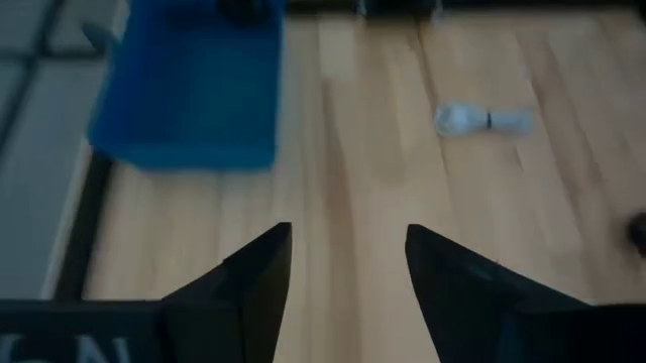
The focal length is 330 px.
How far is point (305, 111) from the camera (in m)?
0.41
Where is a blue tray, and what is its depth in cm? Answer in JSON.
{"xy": [189, 109], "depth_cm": 40.7}
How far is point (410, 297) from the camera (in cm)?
32.7
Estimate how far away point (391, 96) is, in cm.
42.0
